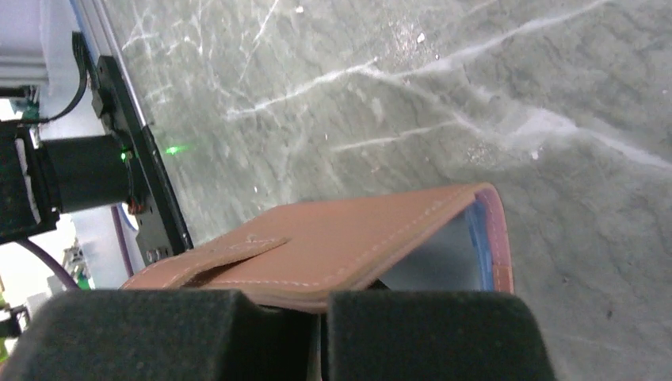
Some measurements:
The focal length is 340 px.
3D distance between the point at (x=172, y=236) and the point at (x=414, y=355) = 30.2 cm.
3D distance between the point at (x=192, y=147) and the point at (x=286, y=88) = 11.5 cm.
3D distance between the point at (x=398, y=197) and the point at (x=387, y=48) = 5.4 cm.
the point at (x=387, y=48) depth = 12.3 cm.
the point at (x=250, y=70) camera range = 18.1 cm.
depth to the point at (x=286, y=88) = 16.5 cm.
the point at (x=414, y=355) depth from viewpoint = 2.9 cm.
